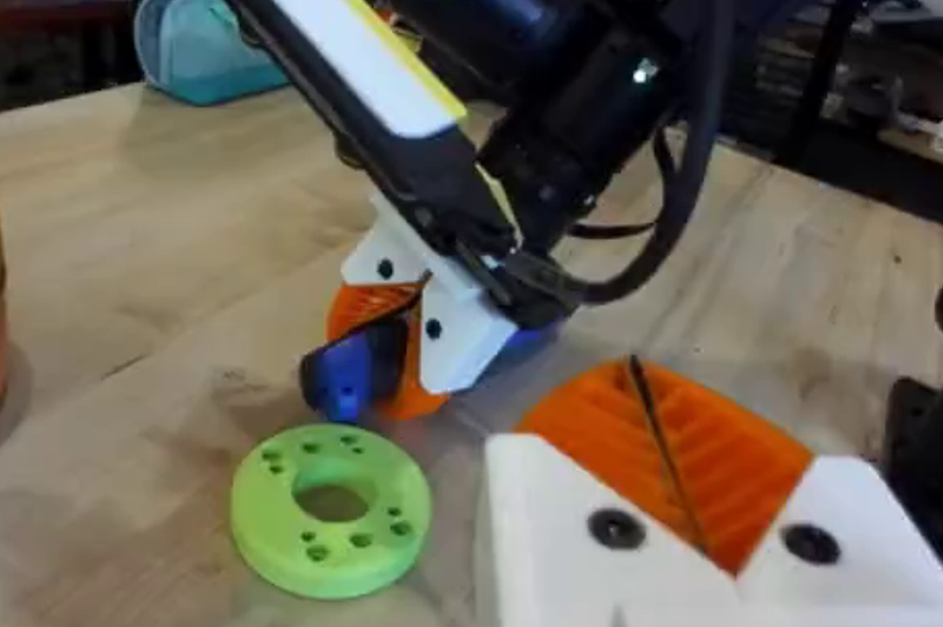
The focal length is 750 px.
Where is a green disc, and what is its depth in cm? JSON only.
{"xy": [335, 553], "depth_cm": 30.7}
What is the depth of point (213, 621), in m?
0.29
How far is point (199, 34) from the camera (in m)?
0.66
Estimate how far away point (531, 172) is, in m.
0.33
